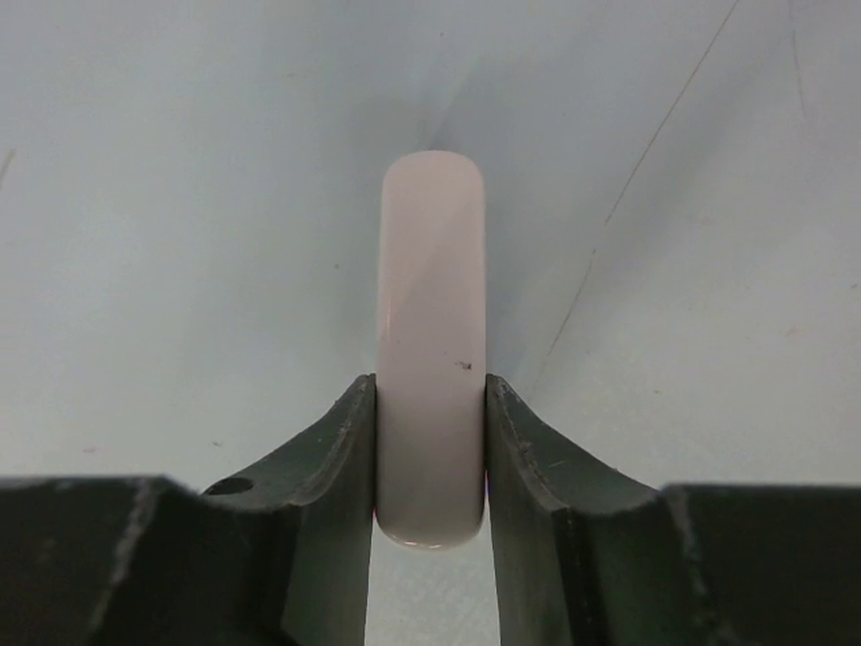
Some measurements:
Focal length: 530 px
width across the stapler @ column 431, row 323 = 26 mm
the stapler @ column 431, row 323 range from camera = 133 mm
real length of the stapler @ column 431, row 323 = 101 mm
